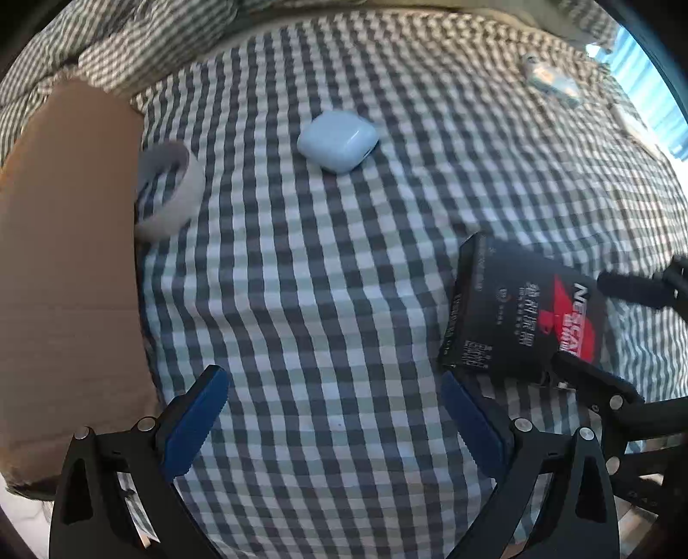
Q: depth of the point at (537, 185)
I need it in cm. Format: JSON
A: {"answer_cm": 13.8}
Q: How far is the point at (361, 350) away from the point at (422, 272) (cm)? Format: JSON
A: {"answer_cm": 5.4}
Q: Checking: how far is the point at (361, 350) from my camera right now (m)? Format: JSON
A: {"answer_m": 0.140}
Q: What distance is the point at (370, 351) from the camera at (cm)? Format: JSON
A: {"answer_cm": 14.0}
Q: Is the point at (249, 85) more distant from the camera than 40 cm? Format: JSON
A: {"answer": false}
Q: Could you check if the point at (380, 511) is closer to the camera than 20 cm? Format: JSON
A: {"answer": true}
